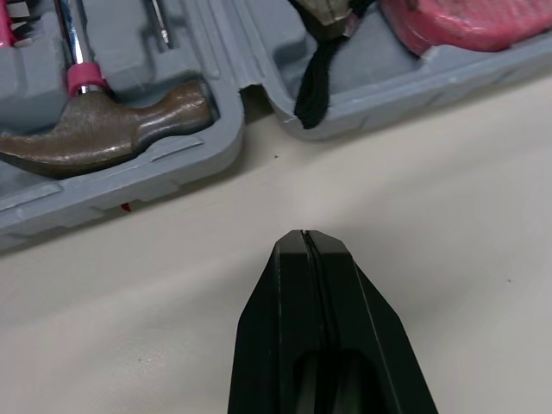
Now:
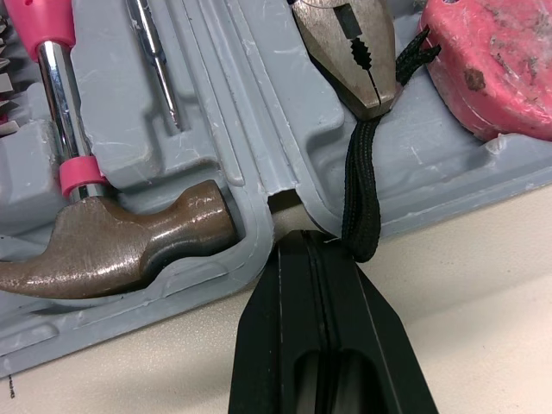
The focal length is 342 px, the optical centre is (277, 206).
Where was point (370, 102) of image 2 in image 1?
[326, 21]
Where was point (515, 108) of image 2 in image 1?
[443, 20]
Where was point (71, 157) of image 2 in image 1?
[77, 63]
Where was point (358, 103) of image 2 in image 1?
[316, 23]
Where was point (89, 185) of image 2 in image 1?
[91, 85]
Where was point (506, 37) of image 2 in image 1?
out of view
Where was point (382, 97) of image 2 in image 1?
[337, 18]
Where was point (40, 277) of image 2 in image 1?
[48, 149]
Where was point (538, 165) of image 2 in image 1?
[461, 64]
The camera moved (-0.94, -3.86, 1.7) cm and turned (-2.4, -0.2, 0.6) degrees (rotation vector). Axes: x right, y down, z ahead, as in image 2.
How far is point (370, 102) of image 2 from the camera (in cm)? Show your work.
Match in image 1: (326, 21)
Lens distortion: small
Corrected for the turn = (326, 21) rotated by (2.4, 0.2, -0.6) degrees = (326, 1)
Disparity in y = 1 - 102 = -101 px
Pixels from centre = 1 - 206 = -205 px
Depth = (focal length * move down - pixels from centre * move ahead) / disparity = (342 * (-3.86) - (-205) * 1.7) / (-101) = (-1320.12 - (-348.5)) / (-101) = -971.62 / (-101) = 9.6 cm
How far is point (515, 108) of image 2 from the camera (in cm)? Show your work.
Match in image 1: (443, 20)
Lens distortion: small
Corrected for the turn = (443, 20) rotated by (2.4, 0.2, -0.6) degrees = (446, -1)
Disparity in y = -1 - 108 = -109 px
Pixels from centre = -1 - 206 = -207 px
Depth = (focal length * move down - pixels from centre * move ahead) / disparity = (342 * (-3.86) - (-207) * 1.7) / (-109) = (-1320.12 - (-351.9)) / (-109) = -968.22 / (-109) = 8.9 cm
